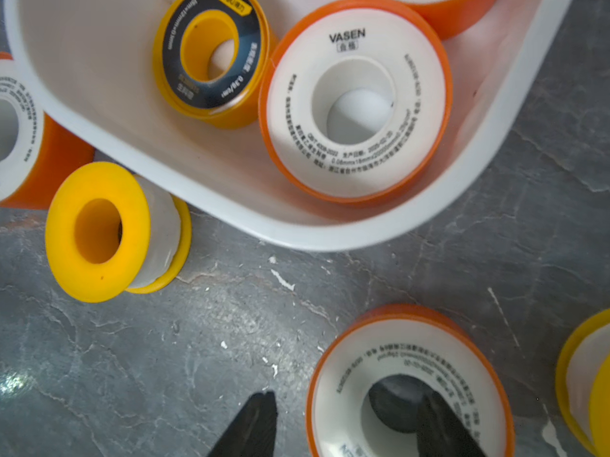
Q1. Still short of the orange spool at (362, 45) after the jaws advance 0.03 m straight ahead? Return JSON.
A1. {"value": true}

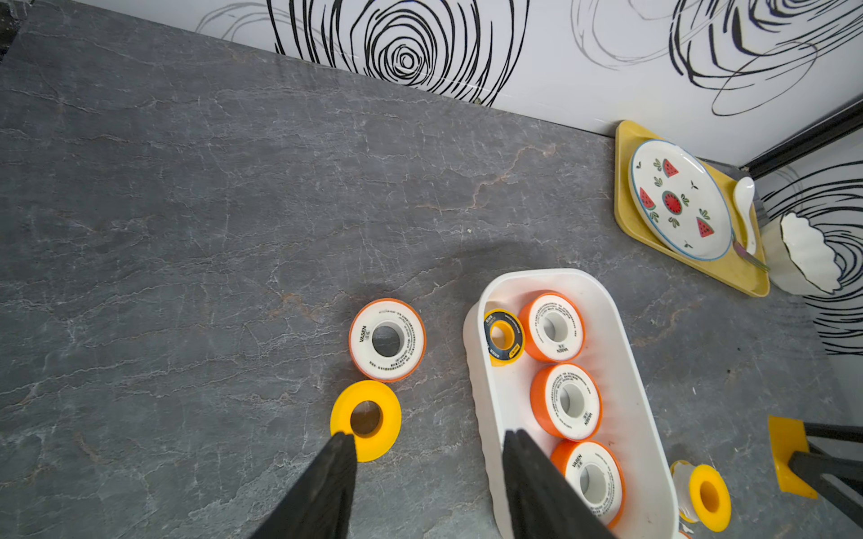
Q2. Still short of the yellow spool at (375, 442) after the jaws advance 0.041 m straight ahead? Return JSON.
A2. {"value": true}

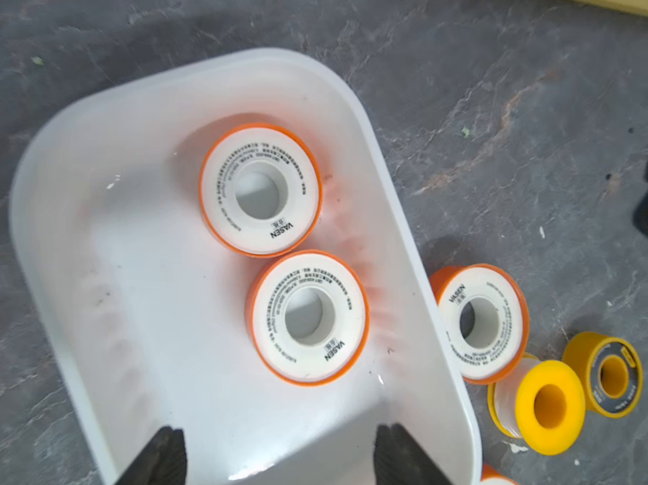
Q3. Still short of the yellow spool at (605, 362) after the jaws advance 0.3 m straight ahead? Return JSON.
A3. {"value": false}

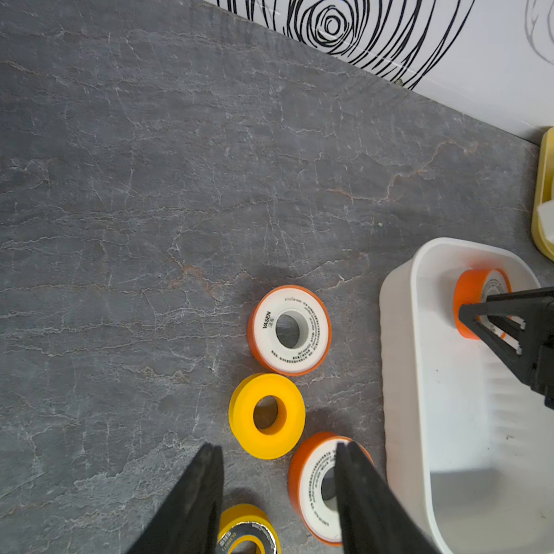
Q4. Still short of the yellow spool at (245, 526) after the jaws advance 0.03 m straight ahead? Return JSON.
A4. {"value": true}

